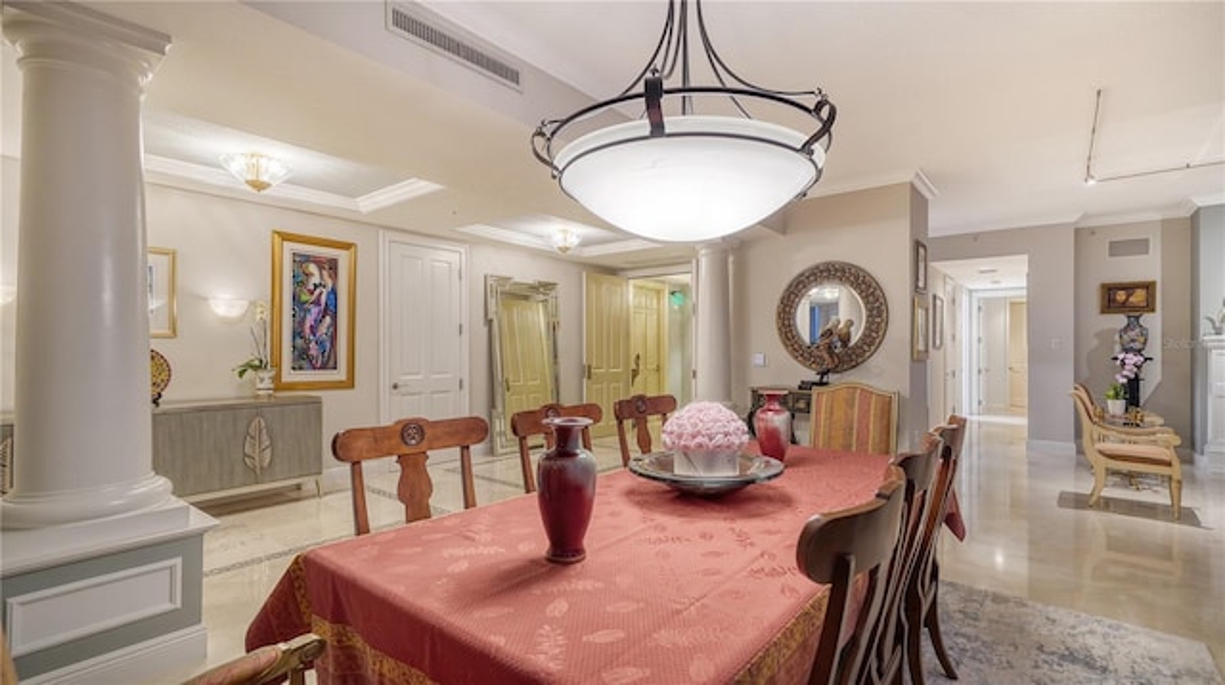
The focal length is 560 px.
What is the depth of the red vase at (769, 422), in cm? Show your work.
Edge pixels: (773, 390), (772, 458)
Physical size: about 28.3 cm
Size in the image = sqrt((773 - 772)^2 + (458 - 390)^2) = 68 px
Distance = focal length * physical size / size in the image = 560 * 28.3 / 68 = 233.1 cm
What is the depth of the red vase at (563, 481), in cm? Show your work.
Edge pixels: (566, 416), (566, 564)
Physical size: about 32.9 cm
Size in the image = 564 - 416 = 148 px
Distance = focal length * physical size / size in the image = 560 * 32.9 / 148 = 124.5 cm
